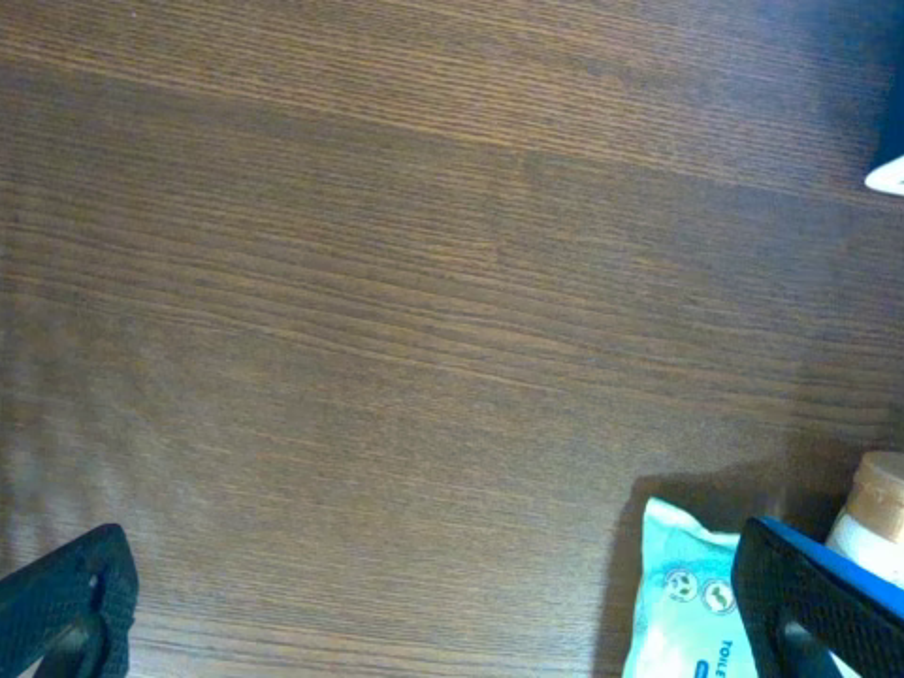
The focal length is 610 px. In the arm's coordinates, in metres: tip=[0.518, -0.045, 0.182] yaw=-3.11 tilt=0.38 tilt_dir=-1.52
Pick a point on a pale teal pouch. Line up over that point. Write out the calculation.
Pale teal pouch: at (690, 637)
Where the gripper would land: (438, 380)
Error right in the picture ≈ 0.113 m
Error up in the picture ≈ -0.110 m
Picture right, in the arm's axes = (cos(yaw), sin(yaw)) = (cos(-3.11), sin(-3.11)) = (-1.000, -0.032)
Picture up, in the arm's axes = (-sin(yaw), cos(yaw)) = (0.032, -1.000)
Move = error right × picture right + error up × picture up = 0.113 × (-1.000, -0.032) + (-0.110) × (0.032, -1.000) = (-0.117, 0.106) m
Goal = tip + move = (0.518, -0.045) + (-0.117, 0.106) = (0.401, 0.061) m
Length of the move = √((-0.117)² + 0.106²) = 0.158 m
Lined up already (within 0.02 m)? 0.158 ≥ 0.02, so no
